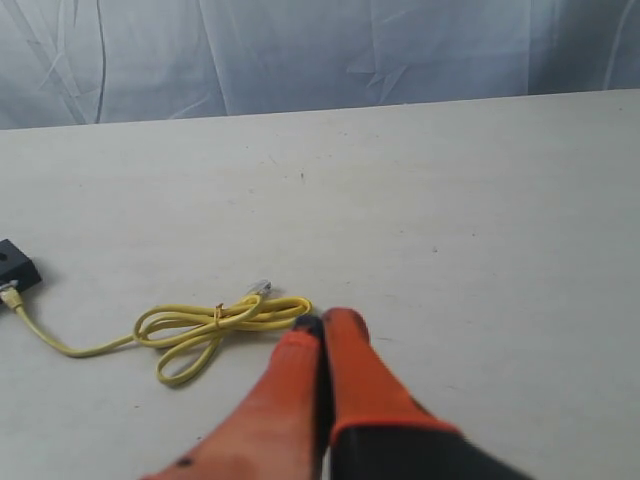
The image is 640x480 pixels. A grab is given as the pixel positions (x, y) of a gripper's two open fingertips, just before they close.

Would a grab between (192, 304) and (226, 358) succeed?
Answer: Yes

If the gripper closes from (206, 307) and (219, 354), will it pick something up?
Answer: Yes

